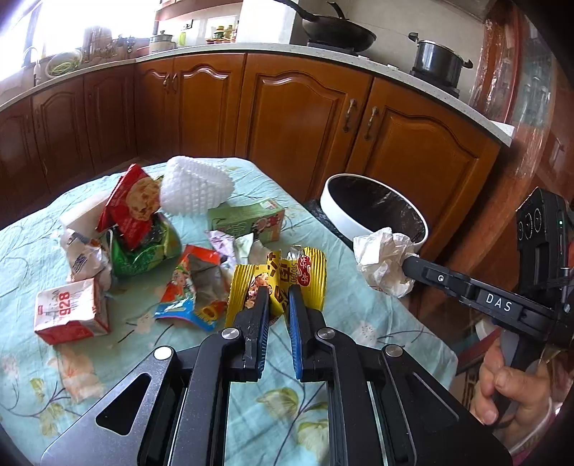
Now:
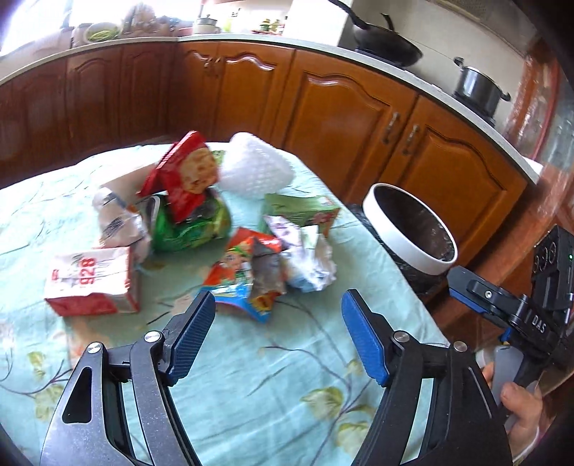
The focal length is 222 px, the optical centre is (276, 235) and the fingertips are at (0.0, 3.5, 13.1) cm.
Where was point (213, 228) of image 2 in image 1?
[163, 250]
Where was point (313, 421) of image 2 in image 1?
[270, 420]
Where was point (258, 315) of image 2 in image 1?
[205, 325]
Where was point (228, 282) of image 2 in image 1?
[179, 297]
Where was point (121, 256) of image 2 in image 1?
[88, 286]
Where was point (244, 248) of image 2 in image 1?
[183, 266]
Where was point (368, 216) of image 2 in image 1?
[324, 210]
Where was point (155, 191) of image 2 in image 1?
[109, 225]
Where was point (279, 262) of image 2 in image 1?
[220, 273]
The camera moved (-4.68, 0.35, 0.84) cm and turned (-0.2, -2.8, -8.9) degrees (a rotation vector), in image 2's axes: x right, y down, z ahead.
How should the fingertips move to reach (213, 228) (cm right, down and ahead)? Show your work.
In image 1: (163, 250)
Lens distortion: too large to triangulate
Depth by eye: about 19.5 cm
Right of the camera: about -5.7 cm
Down from the camera: about -0.7 cm
Offset = (right, down, depth) - fingertips = (-5.7, -0.7, 19.5) - (0.0, 3.5, 13.1) = (-5.7, -4.2, 6.4) cm
Between the fingers? no
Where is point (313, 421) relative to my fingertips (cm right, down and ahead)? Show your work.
In image 1: (270, 420)
Lens distortion: too large to triangulate
Depth by eye: about 11.7 cm
Right of the camera: about 2.7 cm
Down from the camera: about 13.4 cm
Offset = (right, down, depth) - fingertips = (2.7, 13.4, 11.7) - (0.0, 3.5, 13.1) = (2.7, 9.9, -1.4) cm
Between the fingers? no
